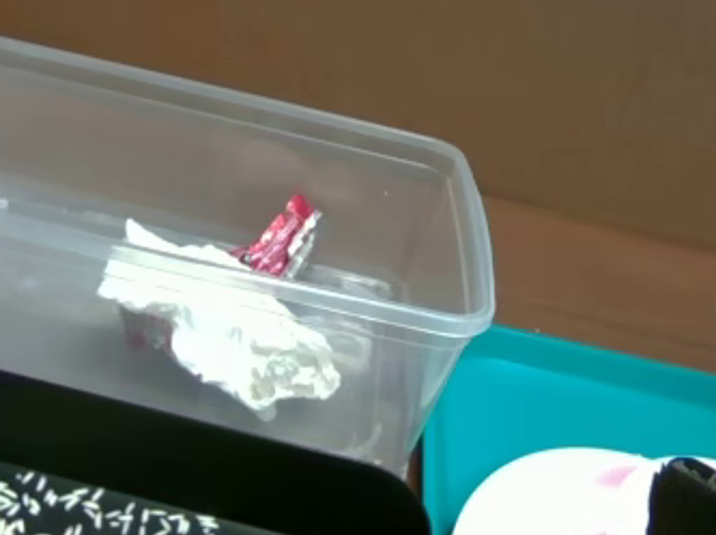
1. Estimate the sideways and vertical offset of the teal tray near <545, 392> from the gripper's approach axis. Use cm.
Right by 12.7 cm, then down by 17.8 cm.
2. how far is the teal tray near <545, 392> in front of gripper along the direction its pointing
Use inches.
9.7 in.
